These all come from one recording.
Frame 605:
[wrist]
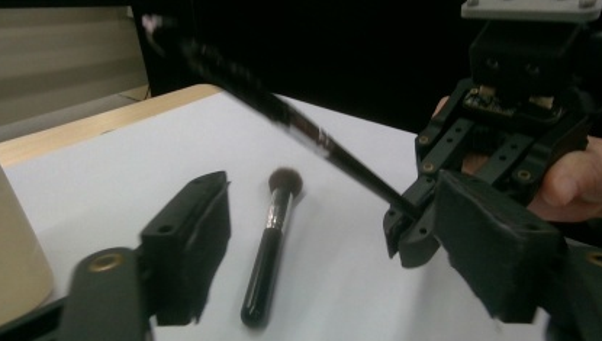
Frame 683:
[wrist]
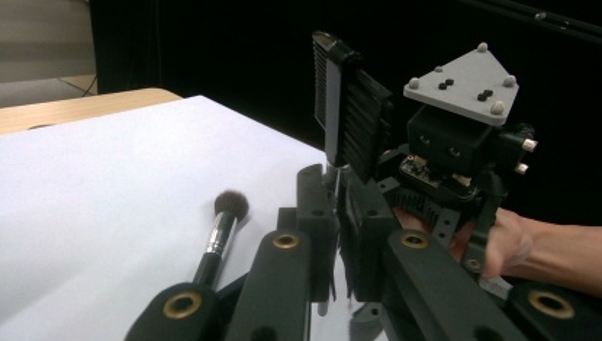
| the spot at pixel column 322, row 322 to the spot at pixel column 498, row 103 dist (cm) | 19.7 |
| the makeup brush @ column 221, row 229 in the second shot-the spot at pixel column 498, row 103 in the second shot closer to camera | spot at pixel column 498, row 103 in the second shot |
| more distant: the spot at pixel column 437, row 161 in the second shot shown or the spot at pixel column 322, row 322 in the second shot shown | spot at pixel column 322, row 322 in the second shot shown |
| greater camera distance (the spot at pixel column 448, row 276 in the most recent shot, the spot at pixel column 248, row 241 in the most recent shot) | spot at pixel column 248, row 241 in the most recent shot |
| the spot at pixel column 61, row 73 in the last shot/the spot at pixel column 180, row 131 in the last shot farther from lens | spot at pixel column 61, row 73 in the last shot |
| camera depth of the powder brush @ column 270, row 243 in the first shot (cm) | 24.7 |
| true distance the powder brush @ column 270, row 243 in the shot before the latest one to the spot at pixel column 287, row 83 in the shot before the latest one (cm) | 99.3 |
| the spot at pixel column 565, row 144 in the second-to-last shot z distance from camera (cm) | 15.5 |
